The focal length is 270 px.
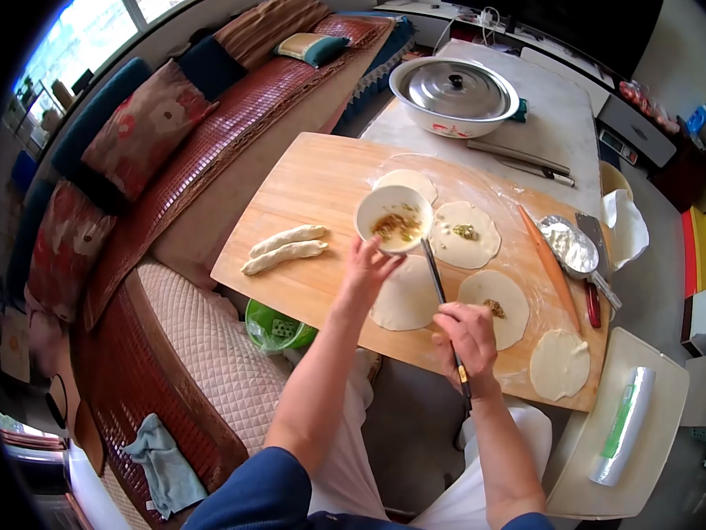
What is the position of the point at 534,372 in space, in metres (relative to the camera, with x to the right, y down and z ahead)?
(0.348, 0.209, 0.412)

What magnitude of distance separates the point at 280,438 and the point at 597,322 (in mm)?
643

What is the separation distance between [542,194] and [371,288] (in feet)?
1.723

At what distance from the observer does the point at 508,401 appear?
44.3cm

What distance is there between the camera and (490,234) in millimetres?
534

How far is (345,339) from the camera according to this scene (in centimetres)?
38.6

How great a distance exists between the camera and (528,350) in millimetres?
431

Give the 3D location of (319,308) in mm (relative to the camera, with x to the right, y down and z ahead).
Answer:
(-68, 88, 544)

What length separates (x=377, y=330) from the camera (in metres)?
0.495

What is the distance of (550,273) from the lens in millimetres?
464

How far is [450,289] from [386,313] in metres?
0.134

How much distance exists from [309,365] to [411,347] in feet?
0.629

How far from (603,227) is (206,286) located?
135.2 centimetres

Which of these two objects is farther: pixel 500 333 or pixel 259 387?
pixel 259 387

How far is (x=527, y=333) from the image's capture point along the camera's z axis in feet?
1.452

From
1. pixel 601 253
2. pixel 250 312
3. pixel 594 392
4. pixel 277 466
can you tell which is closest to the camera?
pixel 277 466

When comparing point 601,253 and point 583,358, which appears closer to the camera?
point 583,358

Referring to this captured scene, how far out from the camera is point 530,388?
0.402 m

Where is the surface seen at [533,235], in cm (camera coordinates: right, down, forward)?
(39.1, -7.0, 49.6)

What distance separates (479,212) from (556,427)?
59.5 cm

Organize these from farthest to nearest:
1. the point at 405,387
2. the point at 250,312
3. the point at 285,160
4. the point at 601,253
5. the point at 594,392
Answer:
1. the point at 405,387
2. the point at 250,312
3. the point at 285,160
4. the point at 601,253
5. the point at 594,392

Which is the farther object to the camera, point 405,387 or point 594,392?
point 405,387

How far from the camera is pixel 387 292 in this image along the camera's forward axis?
0.525m
